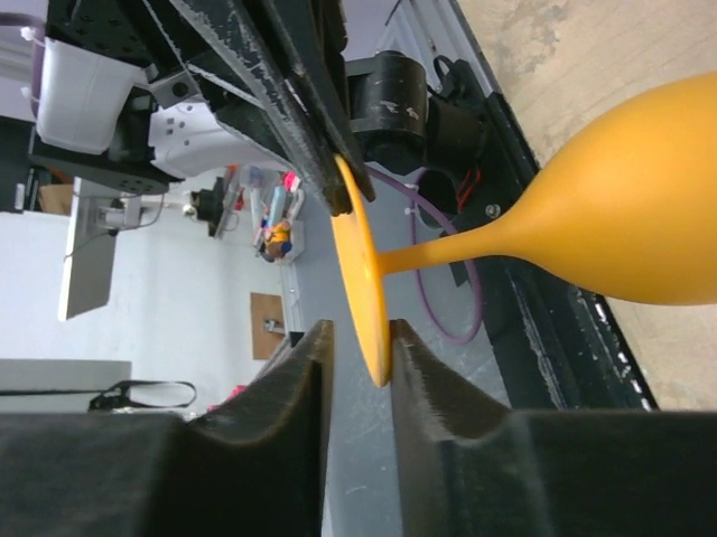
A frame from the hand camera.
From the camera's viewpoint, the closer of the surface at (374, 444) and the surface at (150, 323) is the surface at (374, 444).
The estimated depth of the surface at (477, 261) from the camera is 460 millimetres.
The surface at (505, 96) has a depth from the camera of 458 millimetres.
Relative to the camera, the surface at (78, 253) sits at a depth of 1030 millimetres.
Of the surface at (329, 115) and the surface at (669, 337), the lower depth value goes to the surface at (329, 115).
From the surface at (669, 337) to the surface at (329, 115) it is 279 millimetres.
